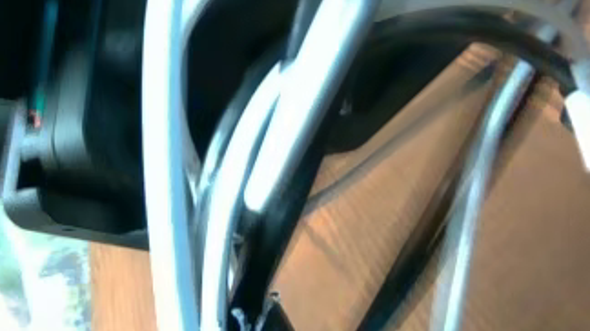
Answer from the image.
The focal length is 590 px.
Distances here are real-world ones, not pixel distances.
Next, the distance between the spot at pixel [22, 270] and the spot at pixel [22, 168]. 907 millimetres.
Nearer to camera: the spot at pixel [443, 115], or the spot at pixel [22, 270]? The spot at pixel [443, 115].
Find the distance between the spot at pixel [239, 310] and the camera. 80 millimetres.
